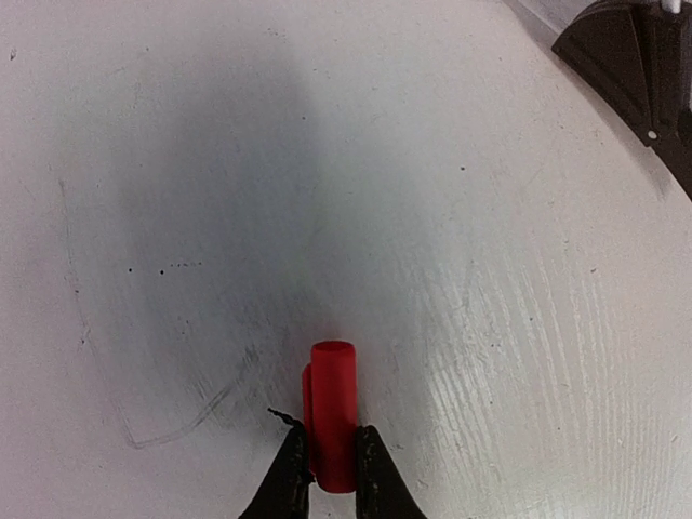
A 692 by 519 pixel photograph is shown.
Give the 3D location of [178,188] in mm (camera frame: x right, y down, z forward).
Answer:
(-44, -18, 94)

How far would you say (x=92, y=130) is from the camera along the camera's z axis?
0.095 metres

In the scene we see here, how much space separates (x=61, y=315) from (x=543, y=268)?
15.0 cm

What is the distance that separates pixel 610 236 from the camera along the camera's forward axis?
0.092 meters

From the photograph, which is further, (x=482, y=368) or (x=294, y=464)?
(x=482, y=368)

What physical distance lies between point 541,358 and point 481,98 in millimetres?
76

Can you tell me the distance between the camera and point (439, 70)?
9.2cm

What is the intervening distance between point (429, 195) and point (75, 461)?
0.153 m

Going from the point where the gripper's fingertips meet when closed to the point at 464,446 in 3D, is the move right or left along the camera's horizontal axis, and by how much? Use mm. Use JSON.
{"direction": "right", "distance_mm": 38}

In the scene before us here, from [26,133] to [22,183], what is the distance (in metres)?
0.018

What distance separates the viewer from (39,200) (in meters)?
0.096

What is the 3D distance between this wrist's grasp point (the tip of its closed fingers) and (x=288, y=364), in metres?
0.026

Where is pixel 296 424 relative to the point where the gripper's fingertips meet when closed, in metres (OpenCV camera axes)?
(-0.011, -0.004, 0.001)

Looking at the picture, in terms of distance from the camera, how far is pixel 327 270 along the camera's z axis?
0.094 metres

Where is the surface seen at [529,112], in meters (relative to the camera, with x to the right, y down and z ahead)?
(0.056, -0.041, 0.092)

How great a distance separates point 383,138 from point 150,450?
0.118 metres

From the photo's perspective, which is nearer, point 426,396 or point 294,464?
point 294,464

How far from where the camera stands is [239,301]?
9.5cm

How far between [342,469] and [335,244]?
0.054 m

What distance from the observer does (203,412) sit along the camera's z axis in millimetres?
96

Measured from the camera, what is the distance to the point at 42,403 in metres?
0.098

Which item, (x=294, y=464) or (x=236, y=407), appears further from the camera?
(x=236, y=407)

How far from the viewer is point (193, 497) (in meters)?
0.097

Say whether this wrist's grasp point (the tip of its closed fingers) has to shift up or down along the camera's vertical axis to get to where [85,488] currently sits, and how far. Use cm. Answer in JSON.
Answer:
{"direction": "down", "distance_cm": 3.8}

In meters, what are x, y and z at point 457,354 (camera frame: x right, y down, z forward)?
(0.033, 0.027, 0.094)
